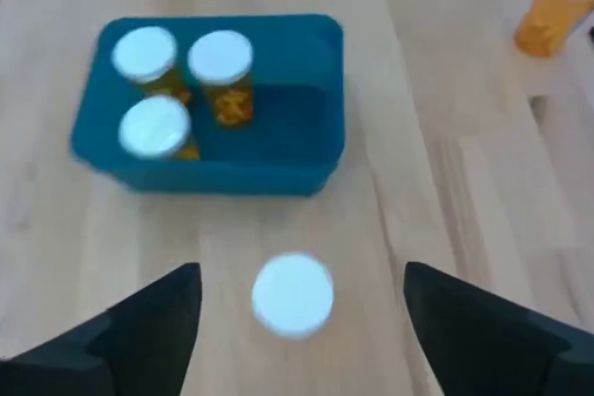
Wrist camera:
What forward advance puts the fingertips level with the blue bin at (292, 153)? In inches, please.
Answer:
8.5
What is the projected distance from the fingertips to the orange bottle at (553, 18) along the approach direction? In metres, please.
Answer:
0.240
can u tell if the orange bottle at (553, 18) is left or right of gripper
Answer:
right
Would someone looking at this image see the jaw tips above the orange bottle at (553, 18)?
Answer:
no
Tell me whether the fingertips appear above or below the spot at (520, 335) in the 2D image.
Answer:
above
